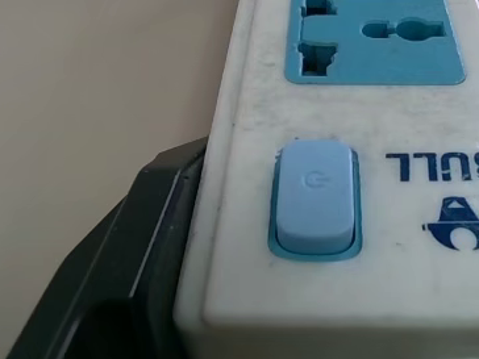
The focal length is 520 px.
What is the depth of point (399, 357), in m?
0.068
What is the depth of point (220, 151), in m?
0.084
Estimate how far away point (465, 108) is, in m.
0.088
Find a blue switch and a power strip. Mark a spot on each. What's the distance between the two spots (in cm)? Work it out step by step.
Blue switch: at (315, 215), depth: about 7.0 cm
Power strip: at (388, 254), depth: about 7.0 cm
Gap in the image plane: about 1.1 cm
Depth gap = 7.0 - 7.0 = 0.0 cm
Straight-line distance = sqrt(gap in the image plane^2 + depth gap^2) = sqrt(1.1^2 + 0.0^2) = 1.1 cm
